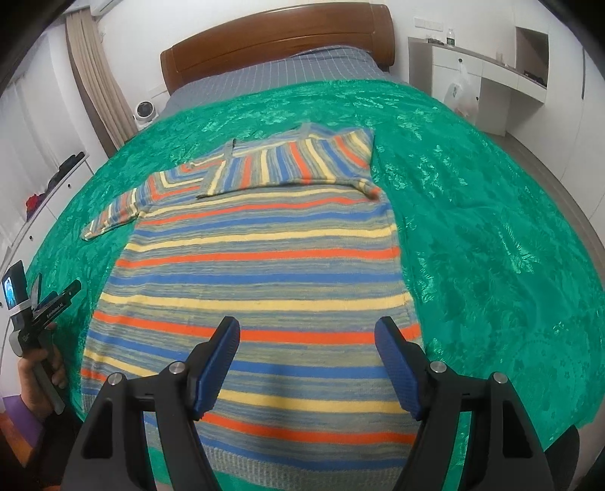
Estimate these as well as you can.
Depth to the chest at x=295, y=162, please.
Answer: It's about 0.322 meters away.
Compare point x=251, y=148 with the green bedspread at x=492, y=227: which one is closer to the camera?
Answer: Closer: the green bedspread at x=492, y=227
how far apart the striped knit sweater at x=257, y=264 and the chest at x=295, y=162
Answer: About 0.182 meters apart.
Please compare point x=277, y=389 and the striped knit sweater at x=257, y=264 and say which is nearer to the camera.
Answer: Point x=277, y=389 sits closer.
